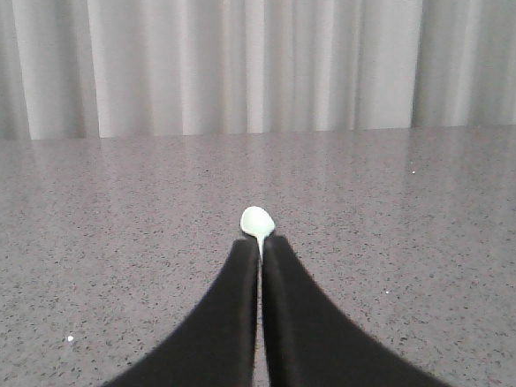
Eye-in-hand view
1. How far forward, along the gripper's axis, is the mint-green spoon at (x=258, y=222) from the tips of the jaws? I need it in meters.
Still 0.264 m.
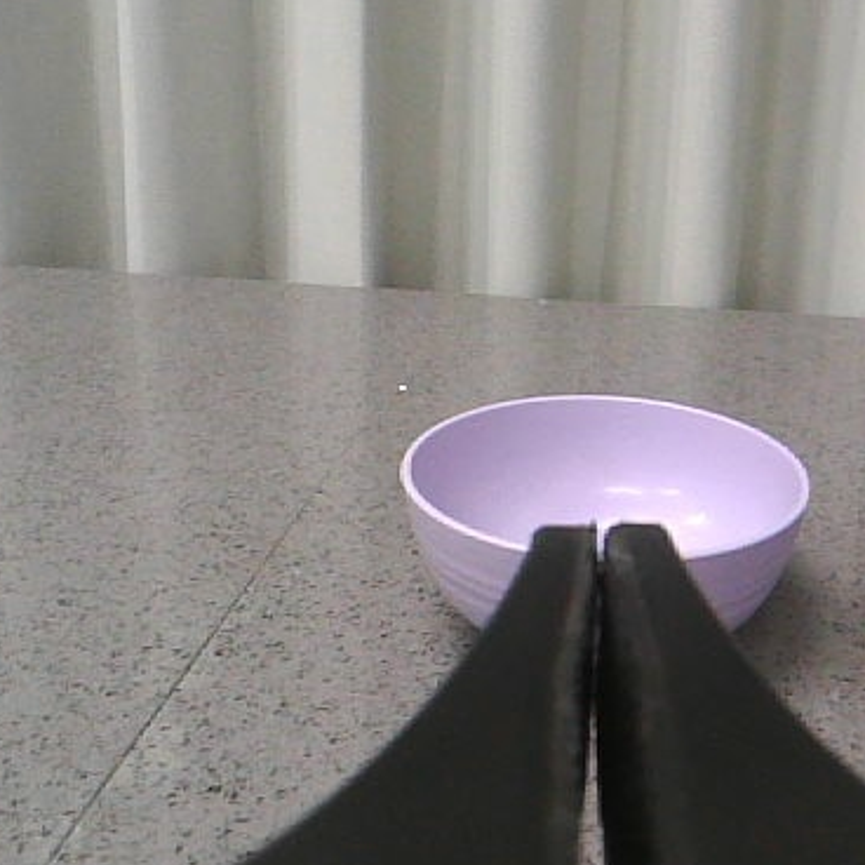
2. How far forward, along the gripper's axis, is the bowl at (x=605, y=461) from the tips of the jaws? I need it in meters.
Still 0.286 m.
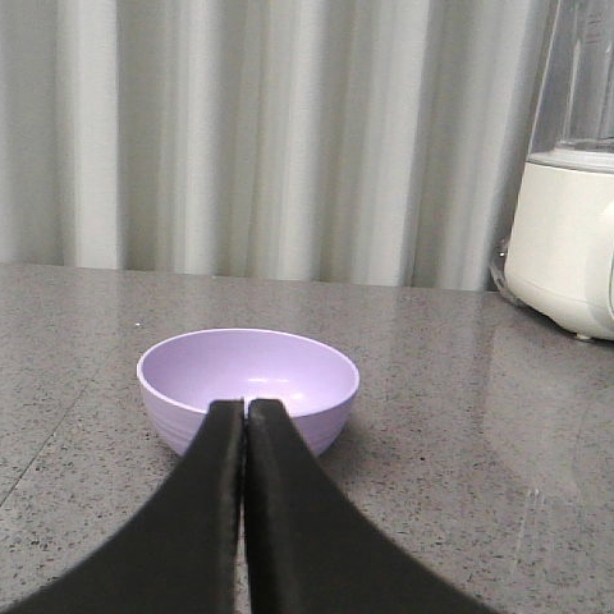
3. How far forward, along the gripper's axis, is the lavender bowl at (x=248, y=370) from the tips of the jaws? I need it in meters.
Still 0.284 m.
